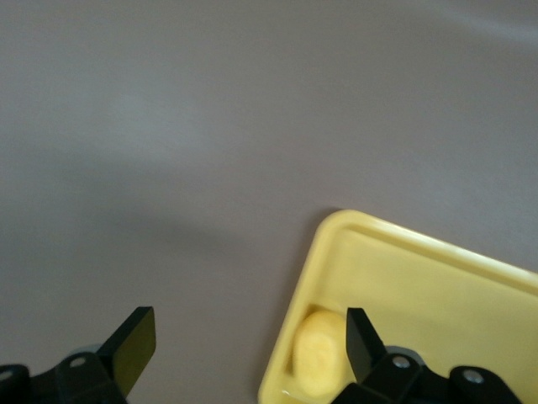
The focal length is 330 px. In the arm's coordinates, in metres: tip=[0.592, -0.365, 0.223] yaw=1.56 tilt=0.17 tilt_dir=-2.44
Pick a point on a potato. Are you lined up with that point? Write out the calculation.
Potato: pixel (318, 358)
Going straight down, the gripper lands at: (285, 265)
Gap right in the picture ~ 0.036 m
Gap up in the picture ~ -0.096 m
Picture right, in the arm's axes = (cos(yaw), sin(yaw)) = (cos(1.56), sin(1.56)) = (0.011, 1.000)
Picture up, in the arm's axes = (-sin(yaw), cos(yaw)) = (-1.000, 0.011)
Move = gap right * picture right + gap up * picture up = 0.036 * (0.011, 1.000) + (-0.096) * (-1.000, 0.011) = (0.096, 0.035) m
Target = tip + move = (0.592, -0.365) + (0.096, 0.035) = (0.688, -0.330) m
Length of the move = sqrt(0.096**2 + 0.035**2) = 0.102 m
Lined up (within 0.02 m)? 0.102 >= 0.02, so no
